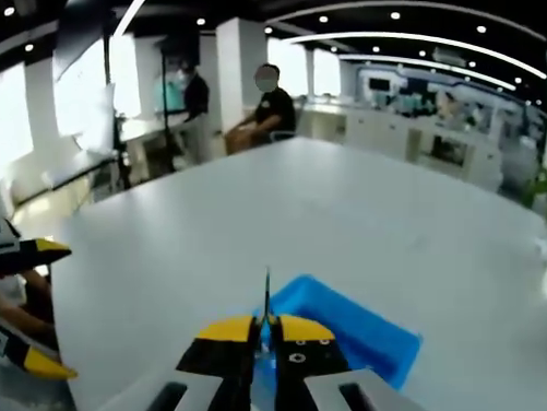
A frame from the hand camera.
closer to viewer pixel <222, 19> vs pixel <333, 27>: Pixel <222, 19>
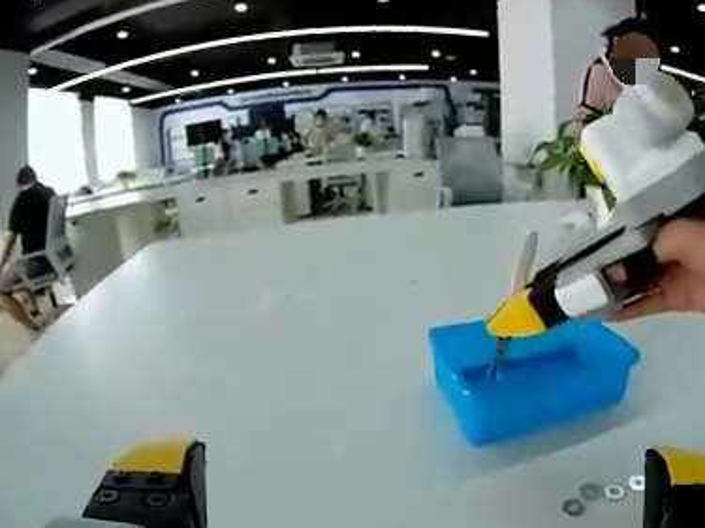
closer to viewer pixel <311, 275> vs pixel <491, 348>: Pixel <491, 348>
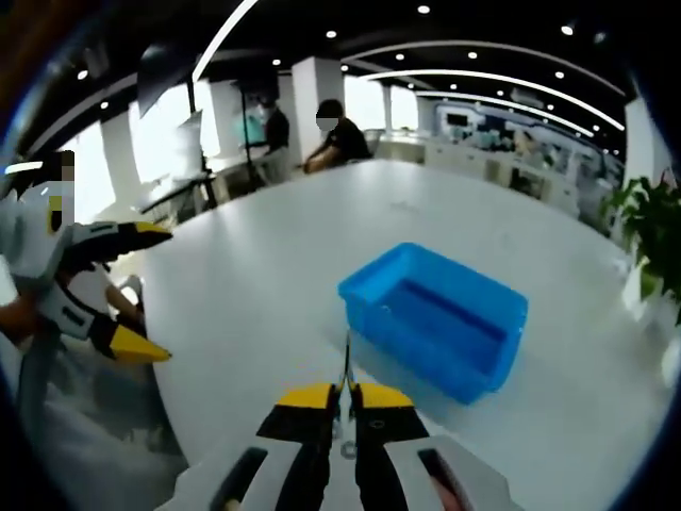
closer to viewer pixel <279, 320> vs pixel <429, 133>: Pixel <279, 320>
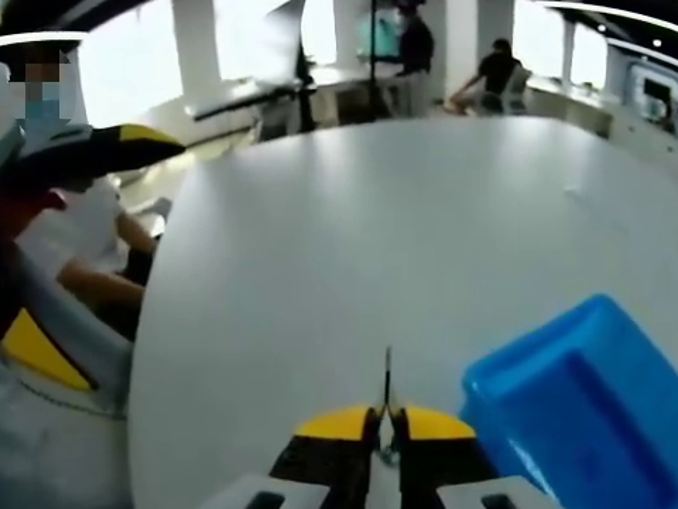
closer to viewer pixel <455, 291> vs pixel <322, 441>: Pixel <322, 441>
